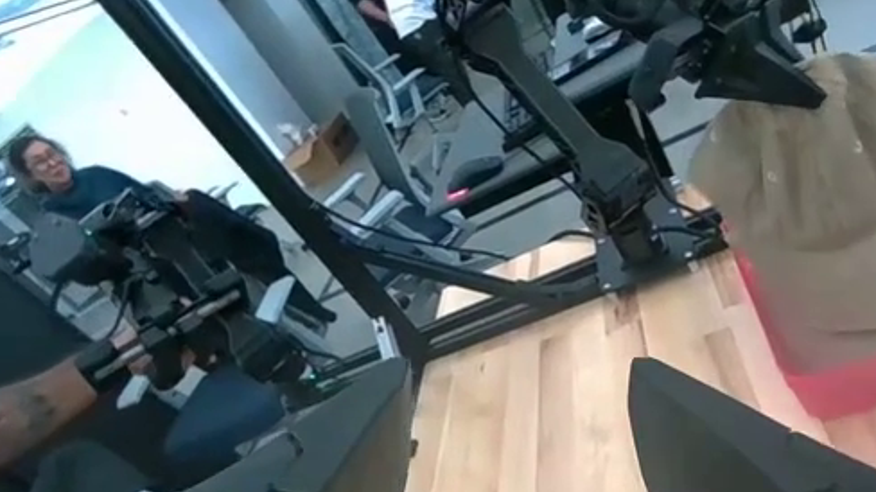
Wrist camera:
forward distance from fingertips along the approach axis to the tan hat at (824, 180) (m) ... 0.324
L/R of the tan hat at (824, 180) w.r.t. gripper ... right
